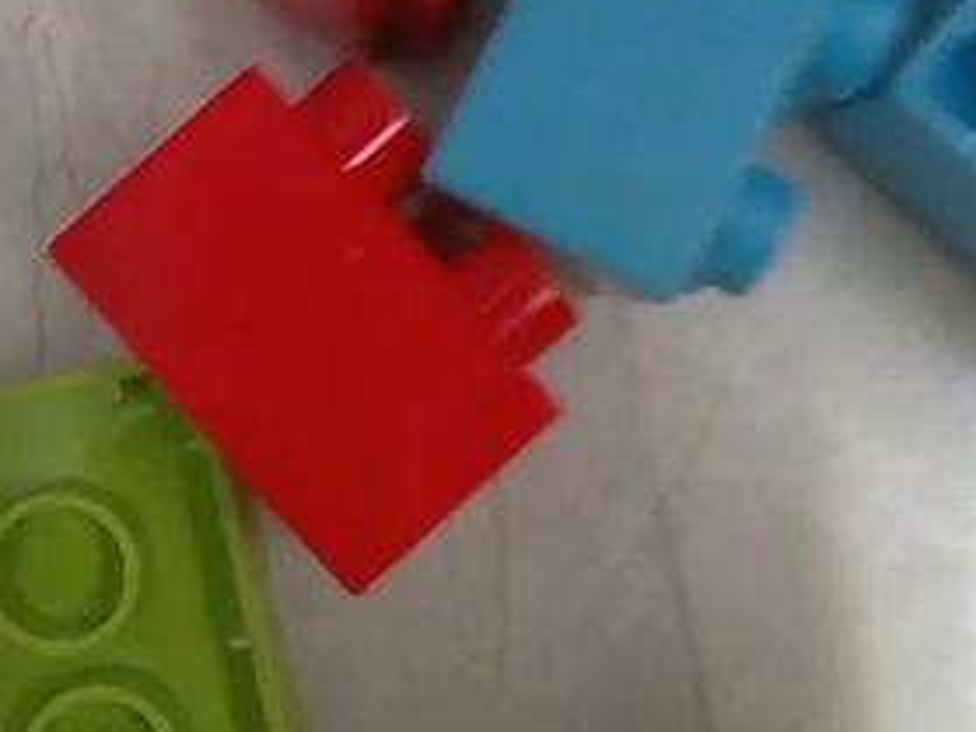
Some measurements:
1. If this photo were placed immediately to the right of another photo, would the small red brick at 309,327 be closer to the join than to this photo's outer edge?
yes
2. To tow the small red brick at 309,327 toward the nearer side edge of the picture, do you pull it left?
yes
